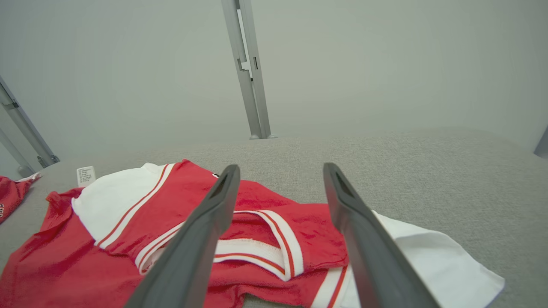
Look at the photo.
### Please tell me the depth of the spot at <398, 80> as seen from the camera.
24.2 inches.

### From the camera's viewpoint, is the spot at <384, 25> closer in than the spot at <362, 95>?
Yep.

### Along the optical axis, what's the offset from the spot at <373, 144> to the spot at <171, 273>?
-12.3 inches.

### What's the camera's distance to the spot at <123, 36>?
25.8 inches.

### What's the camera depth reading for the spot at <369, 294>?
2.4 inches.

